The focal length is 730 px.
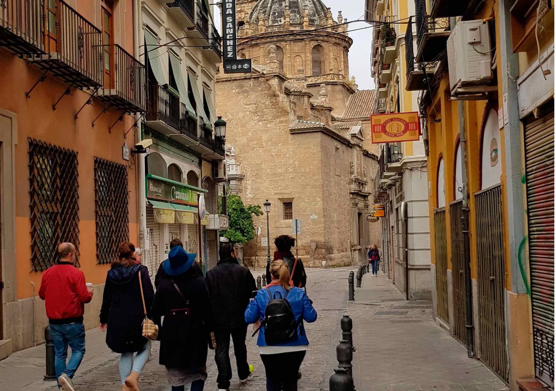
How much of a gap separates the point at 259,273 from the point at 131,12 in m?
25.4

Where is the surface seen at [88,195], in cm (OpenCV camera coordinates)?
(-382, 0, 1465)

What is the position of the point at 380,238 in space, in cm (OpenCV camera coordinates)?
(928, 392, 6588)

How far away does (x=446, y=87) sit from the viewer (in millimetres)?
12305

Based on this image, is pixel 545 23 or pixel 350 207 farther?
pixel 350 207

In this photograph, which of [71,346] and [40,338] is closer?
[71,346]

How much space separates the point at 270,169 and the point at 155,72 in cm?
3180

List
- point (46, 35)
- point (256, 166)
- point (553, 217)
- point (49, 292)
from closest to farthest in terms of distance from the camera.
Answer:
point (553, 217) < point (49, 292) < point (46, 35) < point (256, 166)

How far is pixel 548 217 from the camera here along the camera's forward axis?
677 centimetres

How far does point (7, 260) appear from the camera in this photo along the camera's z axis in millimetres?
11133

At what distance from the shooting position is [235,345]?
8.76 meters

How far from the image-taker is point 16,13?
36.1ft

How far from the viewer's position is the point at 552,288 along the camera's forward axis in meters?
6.69

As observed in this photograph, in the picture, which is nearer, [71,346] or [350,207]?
[71,346]

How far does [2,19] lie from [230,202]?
3663 cm

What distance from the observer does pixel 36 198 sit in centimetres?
1227

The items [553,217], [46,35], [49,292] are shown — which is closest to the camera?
[553,217]

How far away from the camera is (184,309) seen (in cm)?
691

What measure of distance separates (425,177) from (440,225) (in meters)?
6.38

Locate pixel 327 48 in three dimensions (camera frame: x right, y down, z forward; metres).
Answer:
(4.87, -14.42, 71.38)

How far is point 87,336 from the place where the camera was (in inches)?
526

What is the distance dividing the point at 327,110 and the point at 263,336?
5458 cm

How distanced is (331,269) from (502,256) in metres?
39.7
